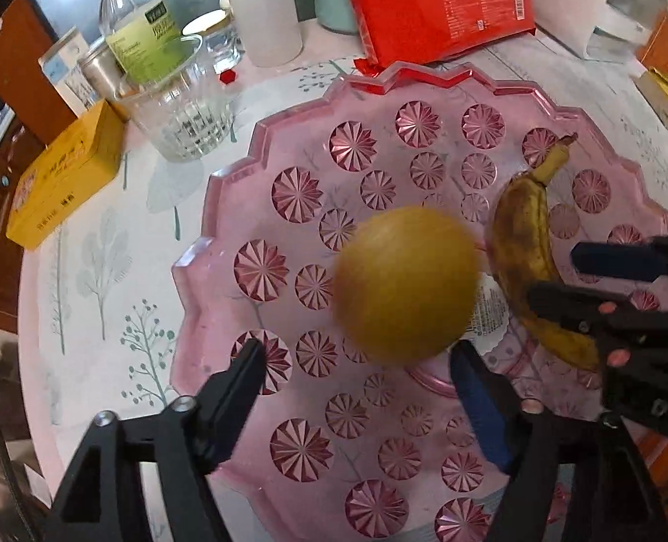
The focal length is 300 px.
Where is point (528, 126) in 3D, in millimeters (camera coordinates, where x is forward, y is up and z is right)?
(147, 92, 122)

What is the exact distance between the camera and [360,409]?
0.455 feet

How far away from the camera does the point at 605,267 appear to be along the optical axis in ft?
0.361

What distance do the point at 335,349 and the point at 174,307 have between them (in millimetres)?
119

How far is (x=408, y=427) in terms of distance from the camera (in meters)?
0.137

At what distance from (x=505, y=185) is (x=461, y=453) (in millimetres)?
161

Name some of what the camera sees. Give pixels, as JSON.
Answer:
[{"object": "pink cut-glass dish", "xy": [239, 189]}, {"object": "yellow box", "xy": [67, 175]}, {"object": "pear", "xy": [406, 285]}, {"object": "clear glass", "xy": [180, 116]}]

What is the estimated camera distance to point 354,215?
6.66 inches

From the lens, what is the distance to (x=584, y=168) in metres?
0.134

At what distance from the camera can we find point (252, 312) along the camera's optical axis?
0.437 feet

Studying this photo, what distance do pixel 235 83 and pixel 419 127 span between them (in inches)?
8.43

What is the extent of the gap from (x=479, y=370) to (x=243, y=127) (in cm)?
25.0

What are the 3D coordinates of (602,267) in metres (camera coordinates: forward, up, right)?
(0.112, 0.001, 0.140)

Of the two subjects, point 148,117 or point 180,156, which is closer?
point 148,117

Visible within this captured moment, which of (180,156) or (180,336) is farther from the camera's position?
(180,156)

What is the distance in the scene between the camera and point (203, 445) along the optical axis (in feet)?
0.206

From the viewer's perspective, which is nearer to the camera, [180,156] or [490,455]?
[490,455]

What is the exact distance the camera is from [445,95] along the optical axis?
0.152 metres
